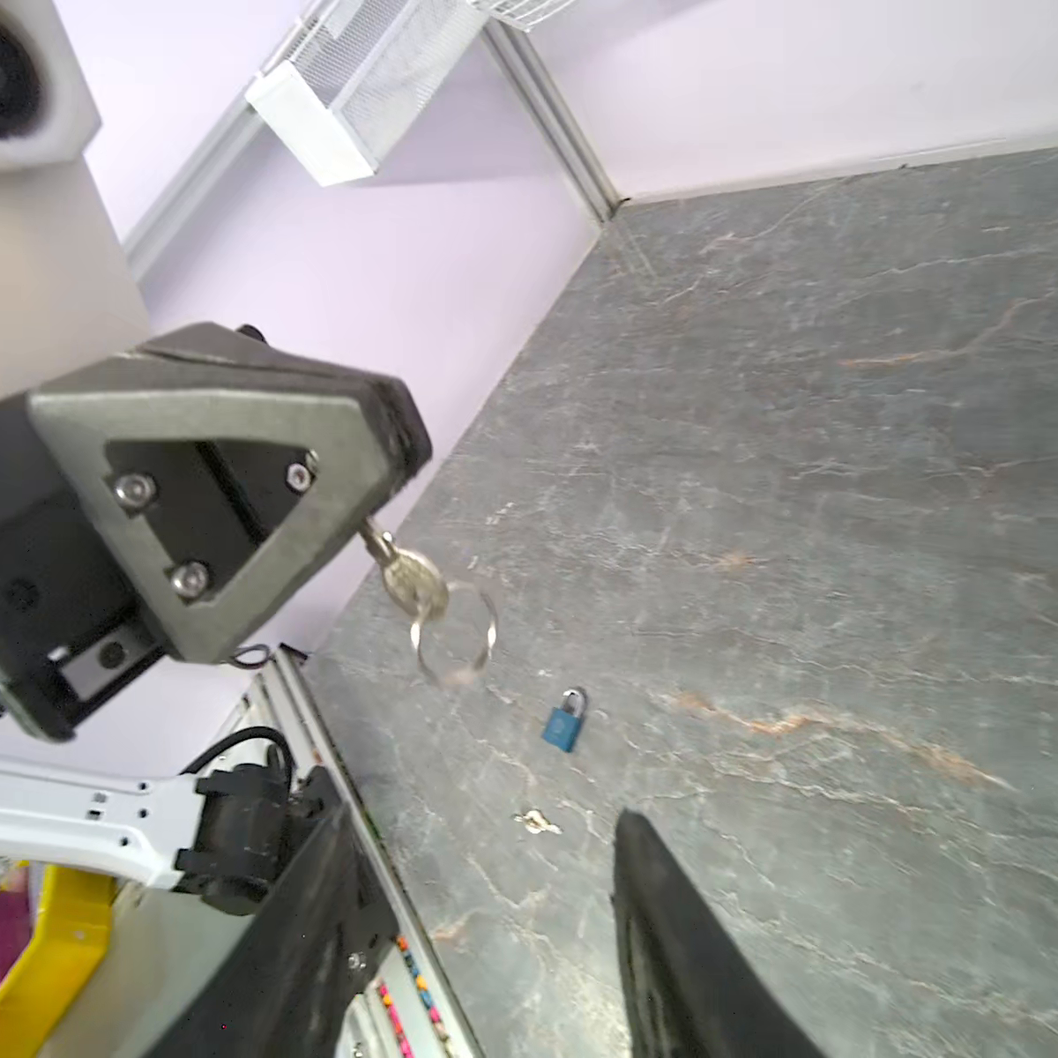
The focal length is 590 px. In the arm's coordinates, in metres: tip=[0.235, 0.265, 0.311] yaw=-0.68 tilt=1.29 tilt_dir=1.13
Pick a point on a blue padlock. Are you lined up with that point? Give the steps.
Blue padlock: pixel (564, 719)
Spot straight below the gripper: (896, 998)
Error right in the image ≈ -0.154 m
Error up in the image ≈ 0.165 m
Image right, in the arm's axes = (cos(yaw), sin(yaw)) = (cos(-0.68), sin(-0.68)) = (0.778, -0.629)
Image up, in the arm's axes = (-sin(yaw), cos(yaw)) = (0.629, 0.778)
Move = error right × image right + error up × image up = -0.154 × (0.778, -0.629) + 0.165 × (0.629, 0.778) = (-0.016, 0.225) m
Goal = tip + move = (0.235, 0.265) + (-0.016, 0.225) = (0.219, 0.490) m
Distance to move = √((-0.016)² + 0.225²) = 0.226 m
Lined up (within 0.02 m)? 0.226 ≥ 0.02, so no
